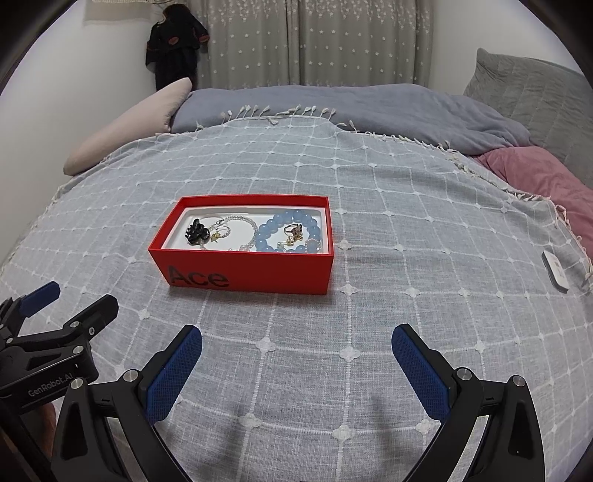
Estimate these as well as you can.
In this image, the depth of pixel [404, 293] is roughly 22.4cm.
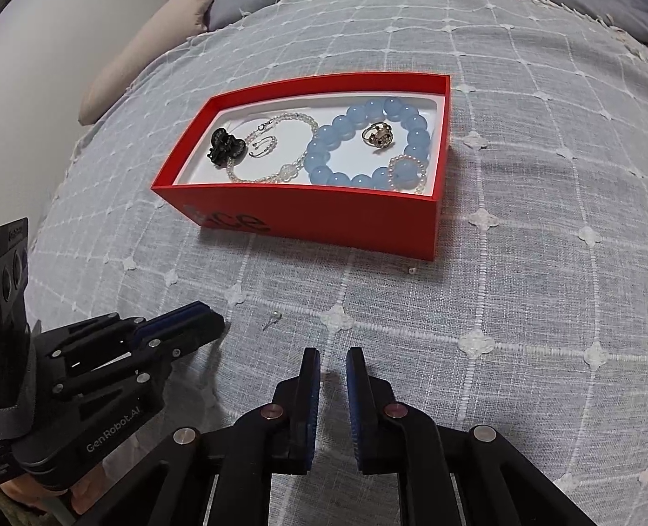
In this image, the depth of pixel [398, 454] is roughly 6.3cm.
